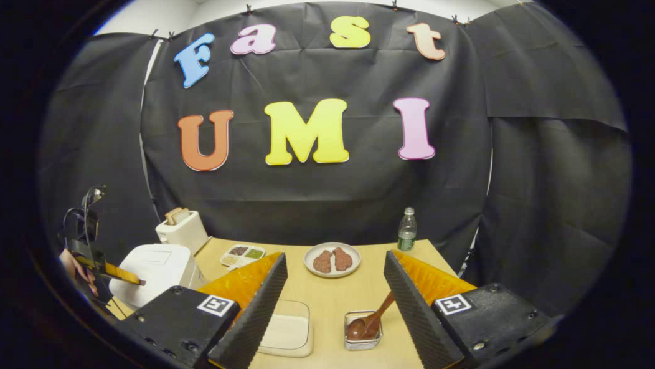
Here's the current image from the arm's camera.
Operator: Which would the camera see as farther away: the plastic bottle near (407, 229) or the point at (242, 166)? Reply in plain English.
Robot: Out of the plastic bottle near (407, 229) and the point at (242, 166), the one further from the camera is the point at (242, 166).
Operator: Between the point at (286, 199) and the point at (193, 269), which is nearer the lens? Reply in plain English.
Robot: Measured from the camera, the closer of the point at (193, 269) and the point at (286, 199) is the point at (193, 269).
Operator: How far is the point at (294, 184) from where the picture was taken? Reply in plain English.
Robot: Measured from the camera, the point at (294, 184) is 33.9 inches away.
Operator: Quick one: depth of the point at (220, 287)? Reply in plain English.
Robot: Relative to the camera, the point at (220, 287) sits at a depth of 3.4 inches.
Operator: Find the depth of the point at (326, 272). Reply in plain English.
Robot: From the look of it, the point at (326, 272) is 24.1 inches from the camera.
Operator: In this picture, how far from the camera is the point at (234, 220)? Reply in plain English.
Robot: Looking through the camera, the point at (234, 220) is about 34.7 inches away.
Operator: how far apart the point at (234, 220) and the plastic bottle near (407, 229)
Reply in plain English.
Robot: Going straight from the point at (234, 220) to the plastic bottle near (407, 229) covers 30.0 inches.
